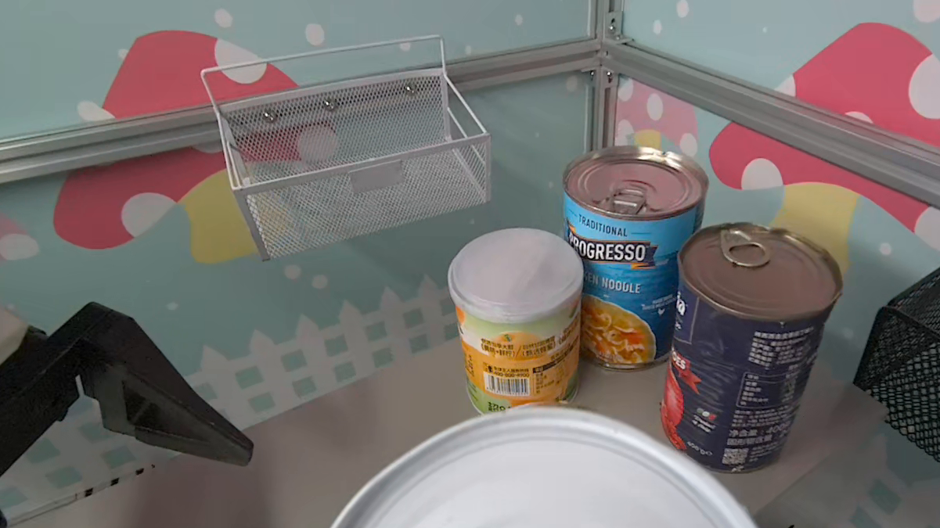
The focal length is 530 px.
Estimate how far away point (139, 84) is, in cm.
52.2
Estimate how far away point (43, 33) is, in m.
0.472
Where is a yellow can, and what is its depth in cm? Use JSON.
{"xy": [516, 272], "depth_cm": 28.9}
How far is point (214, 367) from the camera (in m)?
0.710
